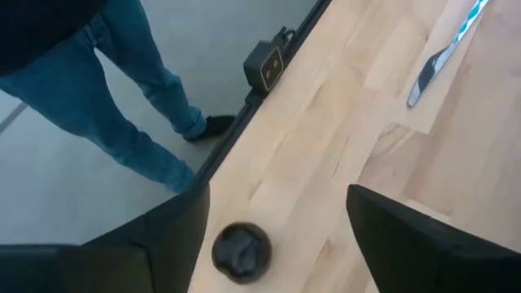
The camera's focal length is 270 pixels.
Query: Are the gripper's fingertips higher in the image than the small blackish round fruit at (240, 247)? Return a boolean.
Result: true
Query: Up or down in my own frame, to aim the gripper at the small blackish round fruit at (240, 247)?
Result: down
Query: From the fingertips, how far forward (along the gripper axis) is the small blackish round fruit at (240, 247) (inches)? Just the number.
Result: 3.8
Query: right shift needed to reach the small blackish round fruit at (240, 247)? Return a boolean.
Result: false
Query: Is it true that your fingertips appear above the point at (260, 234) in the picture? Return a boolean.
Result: true
